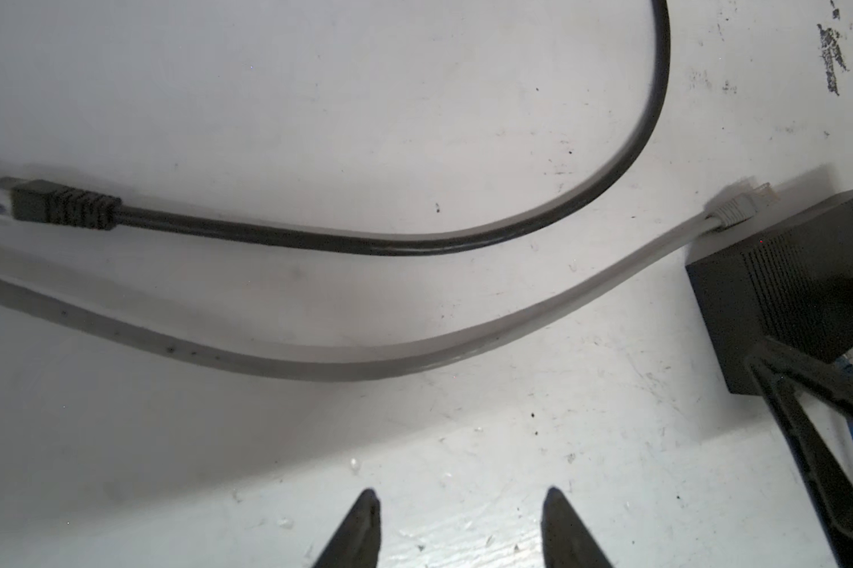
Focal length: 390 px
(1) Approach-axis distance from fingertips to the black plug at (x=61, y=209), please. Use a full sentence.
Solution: Looking down the gripper's axis, the fingertips are behind the black plug at (x=61, y=209) by 2.1 inches.
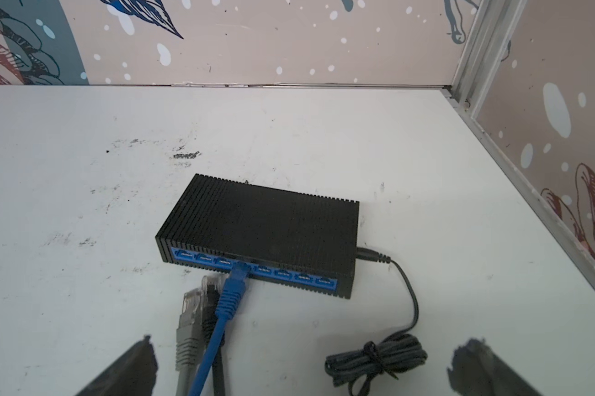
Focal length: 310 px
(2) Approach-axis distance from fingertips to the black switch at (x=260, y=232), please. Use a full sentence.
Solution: Looking down the gripper's axis, the fingertips are behind the black switch at (x=260, y=232) by 4.8 inches.
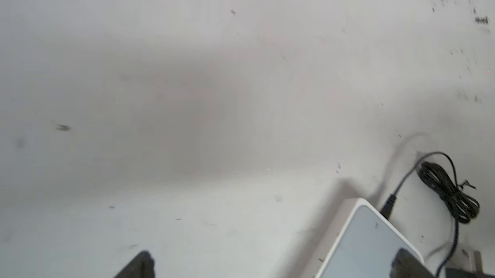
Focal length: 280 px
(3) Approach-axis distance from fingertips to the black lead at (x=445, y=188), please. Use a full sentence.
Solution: Looking down the gripper's axis, the fingertips are behind the black lead at (x=445, y=188) by 5.0 inches.
